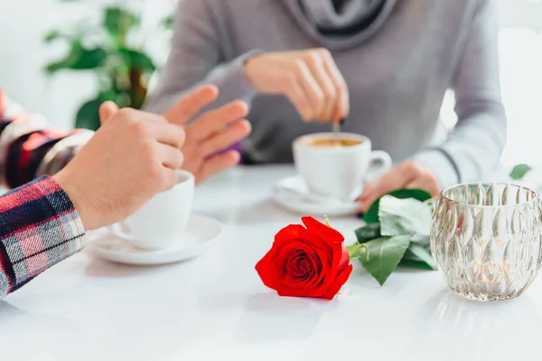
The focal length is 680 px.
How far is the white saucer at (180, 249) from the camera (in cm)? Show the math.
Opposite edges: (91, 251), (223, 225)
Physical size ≈ 17.1 cm
Size in pixels = √((223 - 91)² + (251 - 225)²) = 135 px
Distance = focal length × physical size / size in pixels = 680 × 17.1 / 135 = 86.1 cm
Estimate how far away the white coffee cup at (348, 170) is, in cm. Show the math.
Opposite edges: (295, 165), (391, 165)
Physical size ≈ 15.4 cm
Size in pixels = 391 - 295 = 96 px
Distance = focal length × physical size / size in pixels = 680 × 15.4 / 96 = 109.1 cm
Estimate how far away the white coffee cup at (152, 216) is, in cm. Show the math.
Opposite edges: (119, 237), (193, 176)
Physical size ≈ 12.0 cm
Size in pixels = √((193 - 119)² + (237 - 176)²) = 96 px
Distance = focal length × physical size / size in pixels = 680 × 12.0 / 96 = 85.0 cm
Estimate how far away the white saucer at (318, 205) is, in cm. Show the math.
Opposite edges: (277, 181), (351, 214)
Physical size ≈ 12.7 cm
Size in pixels = √((351 - 277)² + (214 - 181)²) = 81 px
Distance = focal length × physical size / size in pixels = 680 × 12.7 / 81 = 106.6 cm
